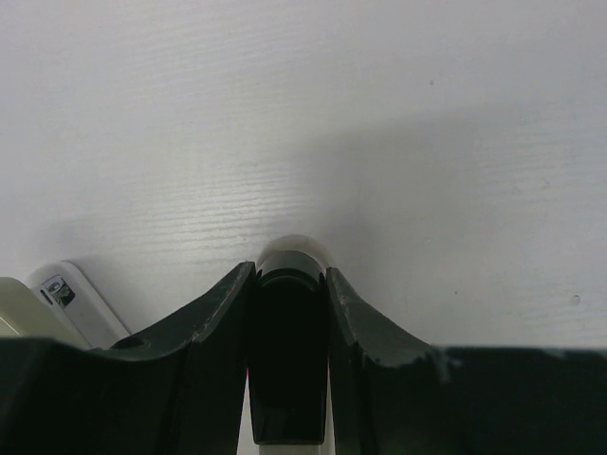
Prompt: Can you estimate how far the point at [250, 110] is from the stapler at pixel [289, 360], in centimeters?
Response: about 10.6 cm

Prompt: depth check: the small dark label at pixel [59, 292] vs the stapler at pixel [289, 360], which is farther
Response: the small dark label

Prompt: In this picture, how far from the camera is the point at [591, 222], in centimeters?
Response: about 16.0 cm

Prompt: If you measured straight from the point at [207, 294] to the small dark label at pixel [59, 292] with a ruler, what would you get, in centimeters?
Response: about 9.7 cm

